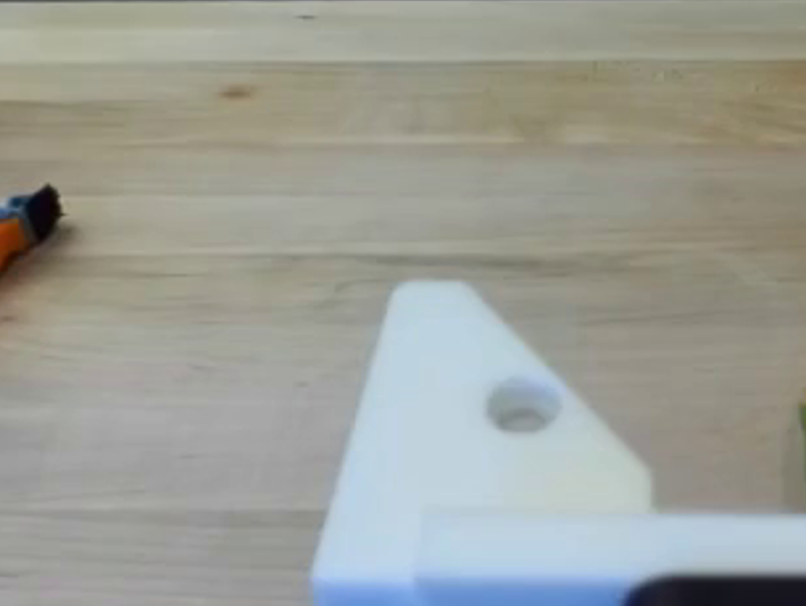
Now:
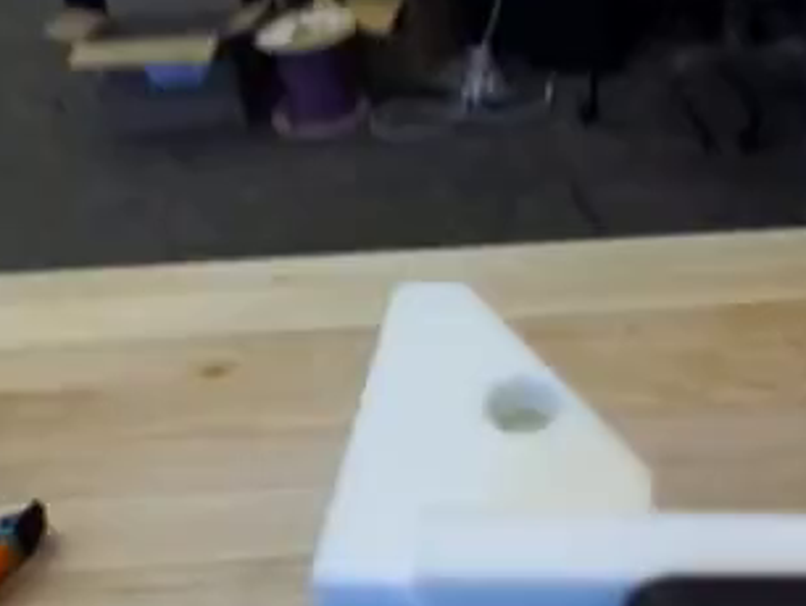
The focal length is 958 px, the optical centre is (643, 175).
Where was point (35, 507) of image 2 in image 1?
[47, 190]
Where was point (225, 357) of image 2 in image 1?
[248, 82]
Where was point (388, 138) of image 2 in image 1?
out of view
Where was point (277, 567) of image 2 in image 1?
[297, 266]
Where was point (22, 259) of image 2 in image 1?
hidden
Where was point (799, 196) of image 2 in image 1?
out of view
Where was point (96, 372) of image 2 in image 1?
[115, 90]
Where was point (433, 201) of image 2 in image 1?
hidden
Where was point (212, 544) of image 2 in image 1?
[228, 239]
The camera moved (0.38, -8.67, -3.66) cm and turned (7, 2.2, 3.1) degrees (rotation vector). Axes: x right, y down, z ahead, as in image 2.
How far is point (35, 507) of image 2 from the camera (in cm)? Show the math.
Same point in image 1: (47, 190)
Lens distortion: small
With the camera's turn undone = (47, 190) rotated by (-7, -2.2, -3.1) degrees = (-8, 344)
Disparity in y = 344 - 507 = -163 px
Pixels from centre = 344 - 175 = 169 px
Depth = (focal length · move down - pixels from centre · move ahead) / disparity = (958 · (-8.67) - 169 · (-3.66)) / (-163) = (-8305.86 - (-618.54)) / (-163) = -7687.32 / (-163) = 47.2 cm
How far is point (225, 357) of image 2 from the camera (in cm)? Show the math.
Same point in image 1: (248, 82)
Lens distortion: small
With the camera's turn undone = (248, 82) rotated by (-7, -2.2, -3.1) degrees = (204, 221)
Disparity in y = 221 - 357 = -136 px
Pixels from centre = 221 - 175 = 46 px
Depth = (focal length · move down - pixels from centre · move ahead) / disparity = (958 · (-8.67) - 46 · (-3.66)) / (-136) = (-8305.86 - (-168.36)) / (-136) = -8137.5 / (-136) = 59.8 cm
